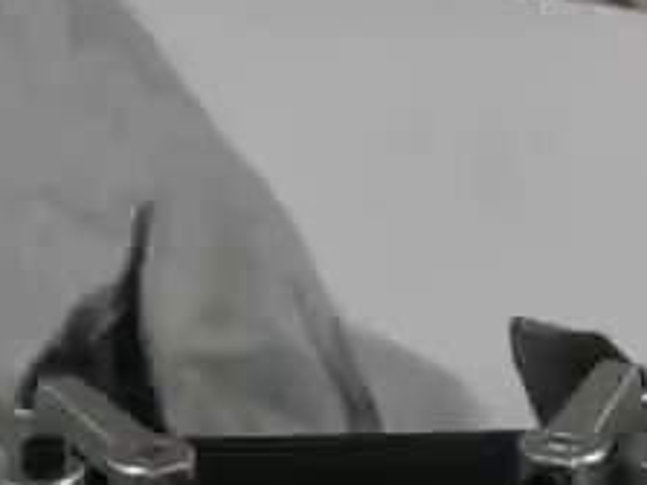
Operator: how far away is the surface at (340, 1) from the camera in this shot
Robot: About 20.5 inches.
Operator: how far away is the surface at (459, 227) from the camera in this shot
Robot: About 14.2 inches.
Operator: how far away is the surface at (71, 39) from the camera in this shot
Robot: About 15.9 inches.
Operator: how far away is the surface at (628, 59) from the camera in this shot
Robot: About 22.1 inches.
